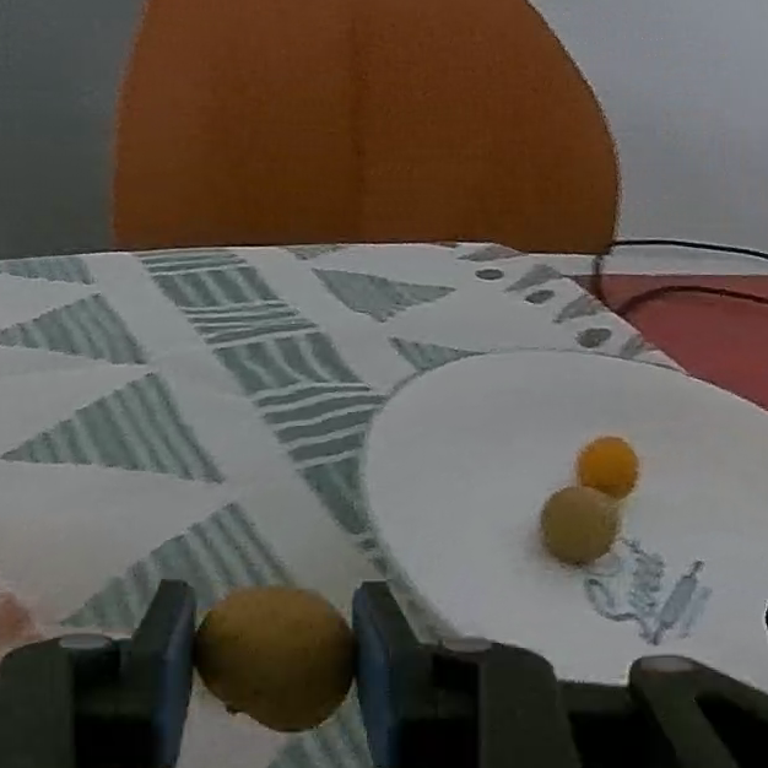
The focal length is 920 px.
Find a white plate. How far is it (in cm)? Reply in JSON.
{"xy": [719, 453], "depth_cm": 34.2}
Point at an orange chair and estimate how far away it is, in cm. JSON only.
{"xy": [363, 97], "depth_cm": 78.8}
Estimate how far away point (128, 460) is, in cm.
33.3
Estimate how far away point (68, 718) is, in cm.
8.5
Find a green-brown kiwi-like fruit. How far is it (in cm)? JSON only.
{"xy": [274, 658], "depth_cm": 13.0}
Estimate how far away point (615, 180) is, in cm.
80.6
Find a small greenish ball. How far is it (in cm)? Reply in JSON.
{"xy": [578, 523], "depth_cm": 29.9}
